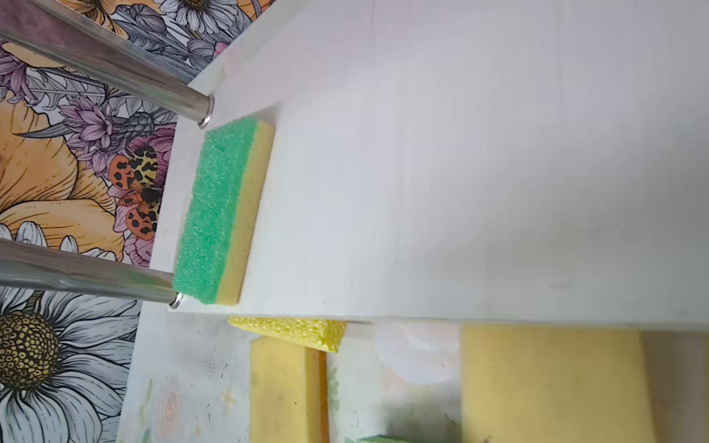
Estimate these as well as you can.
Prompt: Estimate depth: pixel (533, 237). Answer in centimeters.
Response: 11.7 cm

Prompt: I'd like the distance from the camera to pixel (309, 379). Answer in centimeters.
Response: 23.7 cm

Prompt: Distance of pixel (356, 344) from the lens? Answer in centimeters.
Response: 24.0 cm

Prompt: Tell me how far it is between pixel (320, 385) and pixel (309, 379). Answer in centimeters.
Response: 1.1 cm

